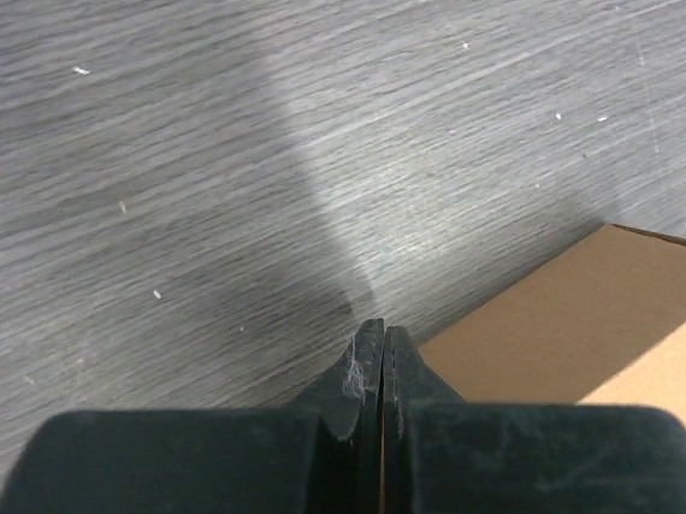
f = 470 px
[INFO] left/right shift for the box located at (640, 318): 8.3 cm to the right
